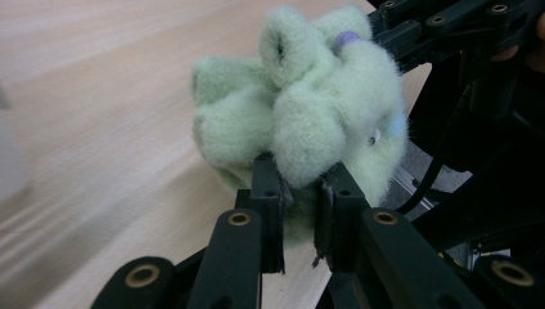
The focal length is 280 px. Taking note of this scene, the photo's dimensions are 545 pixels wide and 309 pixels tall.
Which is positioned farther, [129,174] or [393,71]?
[129,174]

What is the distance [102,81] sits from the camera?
158mm

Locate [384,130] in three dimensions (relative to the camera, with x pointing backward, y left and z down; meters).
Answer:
(-0.097, -0.040, -0.008)

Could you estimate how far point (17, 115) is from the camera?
0.131 metres

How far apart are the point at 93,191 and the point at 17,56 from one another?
86mm

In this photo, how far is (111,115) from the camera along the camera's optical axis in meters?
0.151

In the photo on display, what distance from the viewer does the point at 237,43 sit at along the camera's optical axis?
0.742 feet

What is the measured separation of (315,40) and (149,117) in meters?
0.111

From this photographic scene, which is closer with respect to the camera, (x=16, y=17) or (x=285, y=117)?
(x=285, y=117)

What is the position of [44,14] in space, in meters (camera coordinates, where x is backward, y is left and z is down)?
(-0.164, 0.134, -0.082)

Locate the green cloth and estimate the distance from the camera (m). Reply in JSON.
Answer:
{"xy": [302, 116], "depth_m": 0.078}

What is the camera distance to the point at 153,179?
144 millimetres

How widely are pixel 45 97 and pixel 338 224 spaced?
15.7cm

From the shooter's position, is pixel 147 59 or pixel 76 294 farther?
pixel 147 59

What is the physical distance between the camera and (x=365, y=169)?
97 mm

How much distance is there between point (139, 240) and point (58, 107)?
0.081 m

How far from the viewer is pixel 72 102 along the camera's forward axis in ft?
0.477

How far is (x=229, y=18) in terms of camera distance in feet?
0.782
